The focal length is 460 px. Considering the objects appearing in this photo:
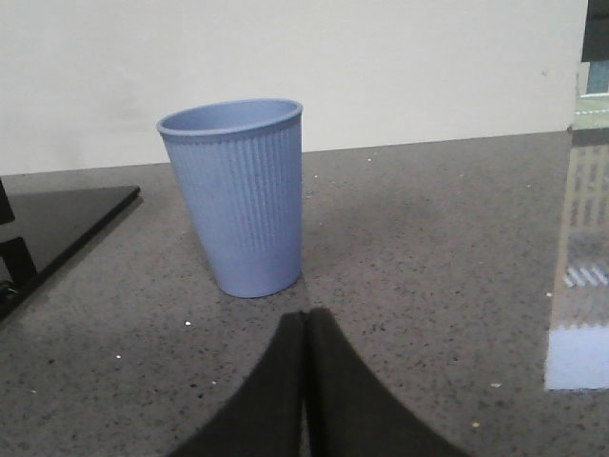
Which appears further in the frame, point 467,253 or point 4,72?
point 4,72

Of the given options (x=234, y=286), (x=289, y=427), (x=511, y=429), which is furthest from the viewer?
(x=234, y=286)

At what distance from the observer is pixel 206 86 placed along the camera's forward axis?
543mm

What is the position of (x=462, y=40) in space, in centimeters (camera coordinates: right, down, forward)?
(16.5, -18.9, 49.9)

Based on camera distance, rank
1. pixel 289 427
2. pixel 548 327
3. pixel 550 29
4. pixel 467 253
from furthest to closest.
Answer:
pixel 550 29 > pixel 467 253 > pixel 548 327 > pixel 289 427

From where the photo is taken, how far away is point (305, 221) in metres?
0.381

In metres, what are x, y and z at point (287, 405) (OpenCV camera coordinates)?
(-0.003, 0.027, 0.068)

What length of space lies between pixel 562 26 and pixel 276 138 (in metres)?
0.403

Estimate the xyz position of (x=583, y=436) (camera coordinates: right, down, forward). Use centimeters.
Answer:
(10.2, 8.1, 17.3)

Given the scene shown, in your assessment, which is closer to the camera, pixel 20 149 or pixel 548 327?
pixel 548 327

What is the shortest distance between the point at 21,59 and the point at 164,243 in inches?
13.50

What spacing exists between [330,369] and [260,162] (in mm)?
174

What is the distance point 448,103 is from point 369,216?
0.755ft

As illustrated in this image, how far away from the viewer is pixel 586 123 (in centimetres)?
52.9

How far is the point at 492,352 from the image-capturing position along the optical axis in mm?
219

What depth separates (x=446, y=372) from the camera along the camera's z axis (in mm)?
210

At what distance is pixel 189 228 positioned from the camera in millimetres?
395

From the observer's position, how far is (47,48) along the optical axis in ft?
1.756

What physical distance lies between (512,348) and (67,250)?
1.040 feet

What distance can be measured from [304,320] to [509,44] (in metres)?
0.493

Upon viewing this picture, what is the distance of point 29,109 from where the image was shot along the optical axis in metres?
0.567

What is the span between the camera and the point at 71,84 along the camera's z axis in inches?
21.69

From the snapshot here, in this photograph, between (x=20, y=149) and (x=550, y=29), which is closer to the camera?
(x=550, y=29)
